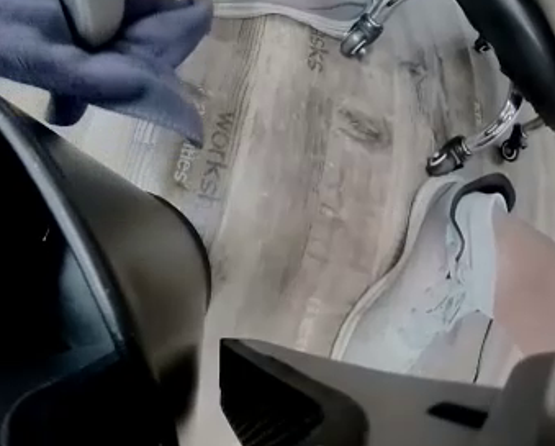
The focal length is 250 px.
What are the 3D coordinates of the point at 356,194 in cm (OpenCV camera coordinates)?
(10.0, -3.5, 32.7)

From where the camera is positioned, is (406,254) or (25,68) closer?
(25,68)

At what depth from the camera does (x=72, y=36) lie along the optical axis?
0.209ft

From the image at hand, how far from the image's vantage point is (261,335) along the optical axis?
11.32 inches

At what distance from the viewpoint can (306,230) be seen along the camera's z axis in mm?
307

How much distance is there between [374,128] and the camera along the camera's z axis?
0.343 metres

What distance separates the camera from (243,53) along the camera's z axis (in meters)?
0.305

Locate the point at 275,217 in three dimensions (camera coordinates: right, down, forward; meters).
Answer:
(-0.002, -0.007, 0.299)

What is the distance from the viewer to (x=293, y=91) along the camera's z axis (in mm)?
317

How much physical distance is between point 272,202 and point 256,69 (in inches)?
7.13

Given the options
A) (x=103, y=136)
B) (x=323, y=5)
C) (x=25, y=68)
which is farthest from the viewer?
(x=323, y=5)

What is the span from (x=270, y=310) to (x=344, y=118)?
261 millimetres

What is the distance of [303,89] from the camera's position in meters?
0.321

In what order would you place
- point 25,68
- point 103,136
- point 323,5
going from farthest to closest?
point 323,5
point 103,136
point 25,68

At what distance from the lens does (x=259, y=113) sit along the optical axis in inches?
11.92

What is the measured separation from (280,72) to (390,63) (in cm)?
18.8

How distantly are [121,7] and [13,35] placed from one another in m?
0.049

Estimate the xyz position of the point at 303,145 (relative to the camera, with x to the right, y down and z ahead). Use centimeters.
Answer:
(3.5, -9.6, 31.4)

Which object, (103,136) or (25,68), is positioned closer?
(25,68)

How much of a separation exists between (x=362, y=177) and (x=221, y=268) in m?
0.210

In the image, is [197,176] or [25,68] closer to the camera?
[25,68]

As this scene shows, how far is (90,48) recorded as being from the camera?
7.4 centimetres

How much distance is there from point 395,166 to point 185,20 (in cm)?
31.5
